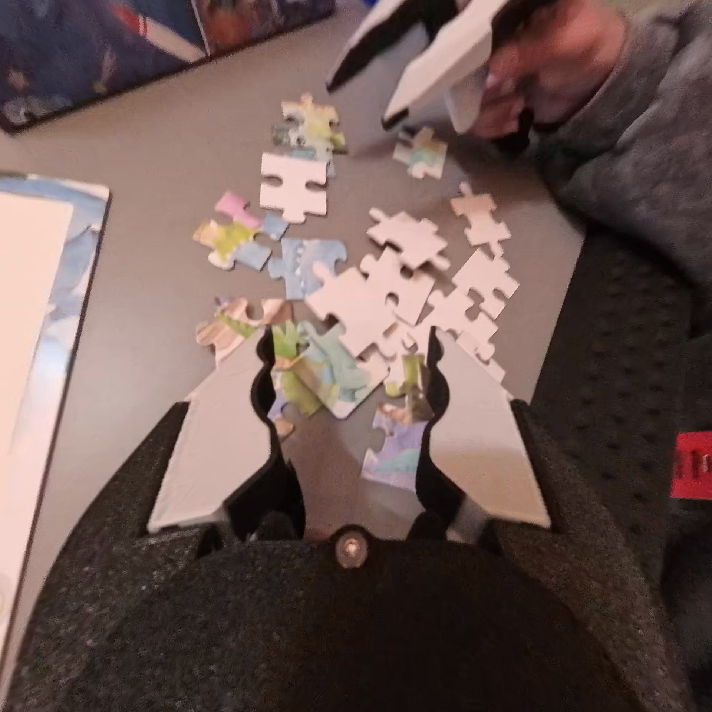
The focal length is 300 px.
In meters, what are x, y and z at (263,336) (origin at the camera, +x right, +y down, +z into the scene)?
(-0.038, -0.008, 0.121)

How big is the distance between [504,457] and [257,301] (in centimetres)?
16.5

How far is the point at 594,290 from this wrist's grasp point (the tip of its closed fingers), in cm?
23.1

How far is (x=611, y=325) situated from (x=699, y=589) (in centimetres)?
17.6

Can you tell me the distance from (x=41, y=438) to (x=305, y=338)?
0.451 feet

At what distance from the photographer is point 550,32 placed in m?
0.191

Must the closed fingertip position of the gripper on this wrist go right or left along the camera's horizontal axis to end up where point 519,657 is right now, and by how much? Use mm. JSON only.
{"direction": "right", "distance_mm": 22}

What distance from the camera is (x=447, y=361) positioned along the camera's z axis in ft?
0.354

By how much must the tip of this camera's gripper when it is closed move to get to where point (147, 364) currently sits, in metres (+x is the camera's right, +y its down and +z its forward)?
(-0.115, 0.019, 0.012)

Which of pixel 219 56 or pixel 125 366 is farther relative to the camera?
pixel 219 56

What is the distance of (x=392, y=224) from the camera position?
0.233 m

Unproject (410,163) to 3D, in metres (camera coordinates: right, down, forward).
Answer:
(0.047, -0.168, 0.261)

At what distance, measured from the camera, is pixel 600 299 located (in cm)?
24.9

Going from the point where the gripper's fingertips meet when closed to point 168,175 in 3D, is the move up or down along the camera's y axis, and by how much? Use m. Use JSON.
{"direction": "up", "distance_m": 0.106}

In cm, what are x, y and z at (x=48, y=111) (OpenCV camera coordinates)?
(-19.1, -15.2, 18.5)

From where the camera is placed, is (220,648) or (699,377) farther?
(699,377)

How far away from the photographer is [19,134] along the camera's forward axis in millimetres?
181

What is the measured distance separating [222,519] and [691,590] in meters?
0.286

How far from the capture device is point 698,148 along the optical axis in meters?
0.217

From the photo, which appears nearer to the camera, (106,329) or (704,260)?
(106,329)

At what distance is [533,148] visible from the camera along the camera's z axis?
311mm

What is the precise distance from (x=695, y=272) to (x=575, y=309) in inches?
4.49

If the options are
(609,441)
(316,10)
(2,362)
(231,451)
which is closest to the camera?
(231,451)

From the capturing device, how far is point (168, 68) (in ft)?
0.714

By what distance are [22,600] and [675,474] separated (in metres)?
0.401

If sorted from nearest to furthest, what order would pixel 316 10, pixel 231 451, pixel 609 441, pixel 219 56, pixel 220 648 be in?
1. pixel 220 648
2. pixel 231 451
3. pixel 609 441
4. pixel 219 56
5. pixel 316 10

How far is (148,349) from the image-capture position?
6.55 inches
